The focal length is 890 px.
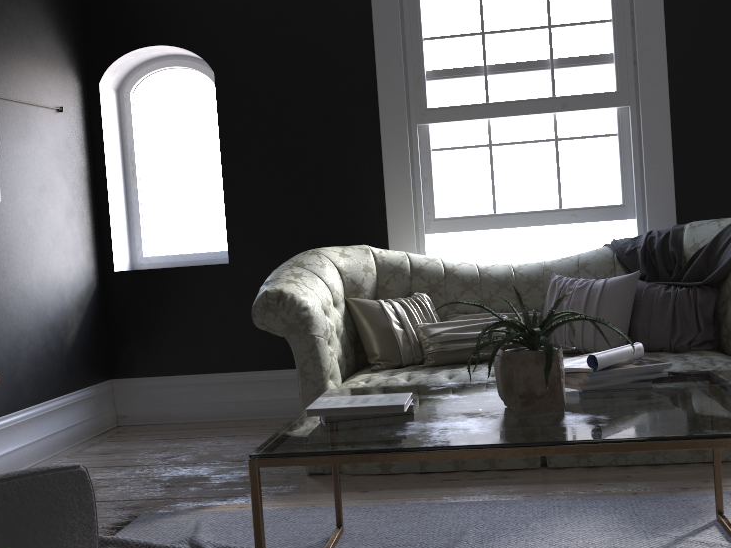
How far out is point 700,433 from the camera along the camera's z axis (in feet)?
7.21

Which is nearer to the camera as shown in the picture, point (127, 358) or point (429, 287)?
point (429, 287)

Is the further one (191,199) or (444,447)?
(191,199)

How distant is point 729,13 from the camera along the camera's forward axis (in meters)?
5.59

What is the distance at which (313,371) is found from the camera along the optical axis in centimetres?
437

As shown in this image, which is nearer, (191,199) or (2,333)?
(2,333)

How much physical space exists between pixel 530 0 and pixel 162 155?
9.28ft

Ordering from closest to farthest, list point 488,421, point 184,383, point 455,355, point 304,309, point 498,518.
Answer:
point 488,421 → point 498,518 → point 304,309 → point 455,355 → point 184,383

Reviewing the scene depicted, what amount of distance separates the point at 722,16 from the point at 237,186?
3.36 m

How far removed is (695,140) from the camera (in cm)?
565

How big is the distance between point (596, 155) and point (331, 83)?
1.82 metres

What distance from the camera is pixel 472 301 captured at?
5.19 m

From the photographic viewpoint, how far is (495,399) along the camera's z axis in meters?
2.92

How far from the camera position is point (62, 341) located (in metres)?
5.66

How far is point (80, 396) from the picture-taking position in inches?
229

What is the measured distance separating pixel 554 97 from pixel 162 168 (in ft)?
9.38

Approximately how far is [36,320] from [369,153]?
7.71 feet

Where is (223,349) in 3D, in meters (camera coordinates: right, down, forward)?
(-0.98, 0.52, 6.17)

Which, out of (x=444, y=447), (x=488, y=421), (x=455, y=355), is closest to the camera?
(x=444, y=447)

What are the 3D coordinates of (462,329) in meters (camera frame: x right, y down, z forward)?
(0.52, 0.30, 4.77)

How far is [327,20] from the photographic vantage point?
19.6 ft

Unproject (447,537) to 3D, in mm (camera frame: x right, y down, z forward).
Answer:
(304, 978, 3269)

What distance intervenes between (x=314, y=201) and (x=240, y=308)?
0.90 m
